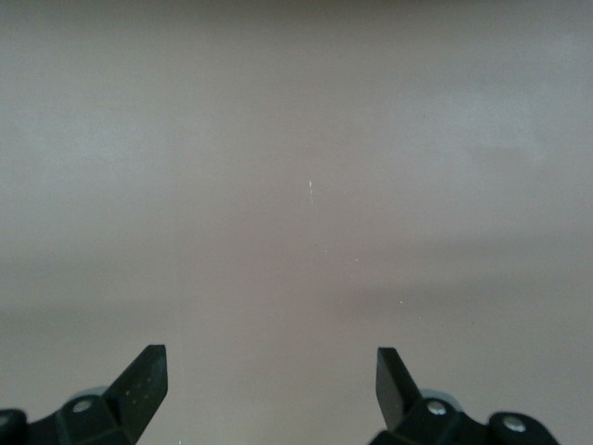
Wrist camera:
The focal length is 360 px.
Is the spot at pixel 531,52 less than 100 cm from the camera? Yes
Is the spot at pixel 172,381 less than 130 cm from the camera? Yes
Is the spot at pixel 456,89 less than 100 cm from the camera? Yes
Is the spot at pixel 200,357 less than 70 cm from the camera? Yes
